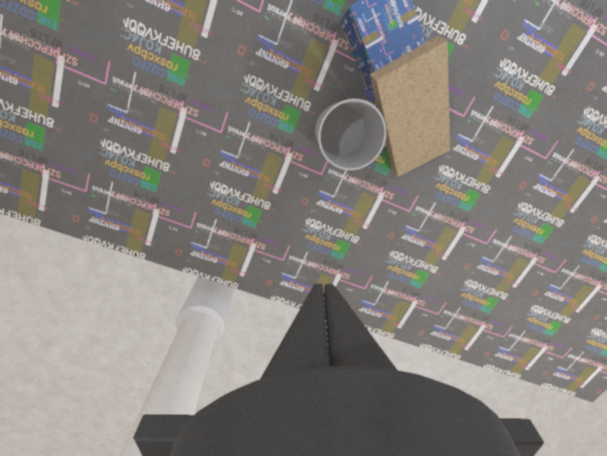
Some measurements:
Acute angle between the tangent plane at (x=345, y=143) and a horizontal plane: 0°
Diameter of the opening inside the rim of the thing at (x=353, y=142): 0.08 metres
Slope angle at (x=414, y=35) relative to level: 0°
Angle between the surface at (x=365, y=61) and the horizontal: 89°
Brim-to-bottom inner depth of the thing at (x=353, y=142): 0.09 metres
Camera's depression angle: 68°
